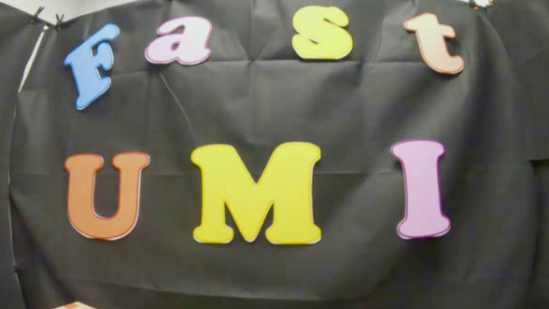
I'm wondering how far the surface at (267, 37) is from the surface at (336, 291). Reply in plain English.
Best guess: 875 millimeters.

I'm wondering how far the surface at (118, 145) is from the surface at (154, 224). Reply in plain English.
Best guess: 311 millimeters.

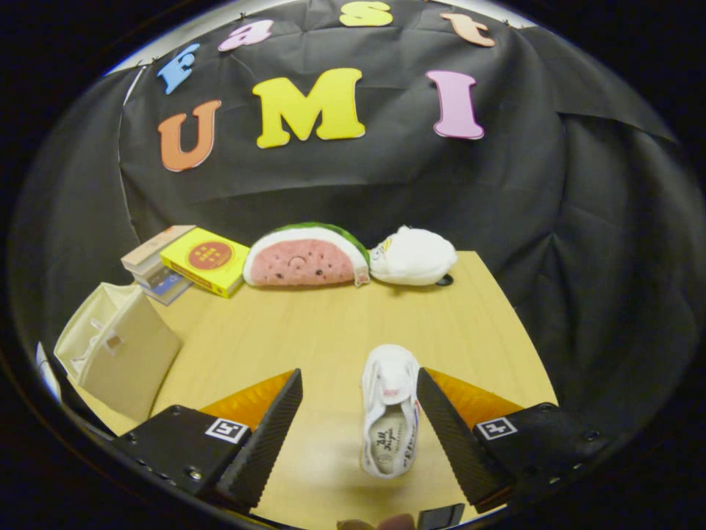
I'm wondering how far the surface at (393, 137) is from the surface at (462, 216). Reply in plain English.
Best guess: 370 millimeters.

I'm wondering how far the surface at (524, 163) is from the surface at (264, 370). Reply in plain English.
Best guess: 975 millimeters.

